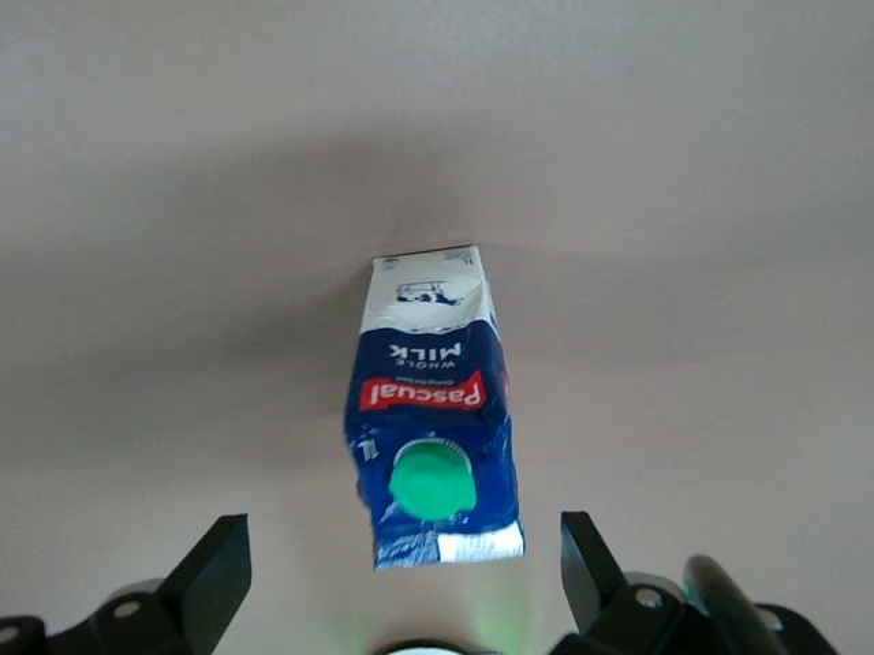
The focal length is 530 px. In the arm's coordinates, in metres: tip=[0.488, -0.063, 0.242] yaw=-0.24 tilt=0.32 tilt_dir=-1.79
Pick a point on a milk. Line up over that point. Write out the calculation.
Milk: pixel (430, 408)
Going straight down, the gripper lands at: (413, 375)
Gap right in the picture ≈ 0.008 m
Gap up in the picture ≈ -0.005 m
Picture right, in the arm's axes = (cos(yaw), sin(yaw)) = (cos(-0.24), sin(-0.24)) = (0.971, -0.238)
Picture up, in the arm's axes = (-sin(yaw), cos(yaw)) = (0.238, 0.971)
Move = gap right × picture right + gap up × picture up = 0.008 × (0.971, -0.238) + (-0.005) × (0.238, 0.971) = (0.007, -0.007) m
Target = tip + move = (0.488, -0.063) + (0.007, -0.007) = (0.495, -0.070) m
Distance to move = √(0.007² + (-0.007)²) = 0.010 m
Lined up before the move (within 0.02 m)? 0.010 < 0.02, so yes
